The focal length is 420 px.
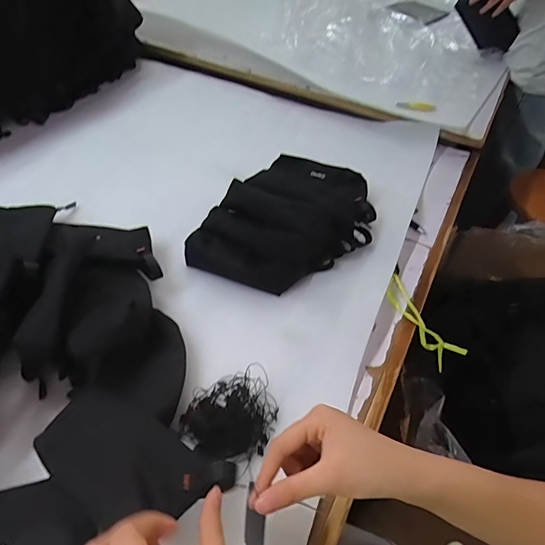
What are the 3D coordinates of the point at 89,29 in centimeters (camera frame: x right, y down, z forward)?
(-39.0, -51.8, 88.9)

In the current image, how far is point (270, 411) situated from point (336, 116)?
68.4 centimetres

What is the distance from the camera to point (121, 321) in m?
0.469

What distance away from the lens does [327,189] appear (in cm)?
65.3

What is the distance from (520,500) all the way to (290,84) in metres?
0.905

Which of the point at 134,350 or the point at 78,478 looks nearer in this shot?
the point at 78,478

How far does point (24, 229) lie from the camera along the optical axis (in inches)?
23.88

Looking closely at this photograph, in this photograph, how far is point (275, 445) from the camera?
324mm

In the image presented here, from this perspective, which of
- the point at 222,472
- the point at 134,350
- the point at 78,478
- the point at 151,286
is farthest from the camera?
the point at 151,286

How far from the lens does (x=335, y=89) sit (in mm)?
998

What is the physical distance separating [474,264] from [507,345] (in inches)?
8.56

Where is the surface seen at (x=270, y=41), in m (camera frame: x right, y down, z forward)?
(-0.004, -0.548, 0.991)

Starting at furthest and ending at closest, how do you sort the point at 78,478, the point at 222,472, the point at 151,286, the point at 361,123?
the point at 361,123, the point at 151,286, the point at 78,478, the point at 222,472

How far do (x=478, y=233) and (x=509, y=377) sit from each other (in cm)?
33.8

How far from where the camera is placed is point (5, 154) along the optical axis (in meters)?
0.817

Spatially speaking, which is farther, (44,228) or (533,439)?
(533,439)

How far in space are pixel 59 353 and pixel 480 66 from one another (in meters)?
1.177

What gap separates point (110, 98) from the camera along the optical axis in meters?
0.970

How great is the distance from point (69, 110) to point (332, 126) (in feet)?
1.905

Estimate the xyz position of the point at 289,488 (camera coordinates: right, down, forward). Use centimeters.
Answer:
(1.2, 15.8, 30.5)

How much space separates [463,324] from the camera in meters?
1.068

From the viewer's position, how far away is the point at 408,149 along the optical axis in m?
0.871

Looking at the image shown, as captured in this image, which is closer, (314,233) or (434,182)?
(314,233)
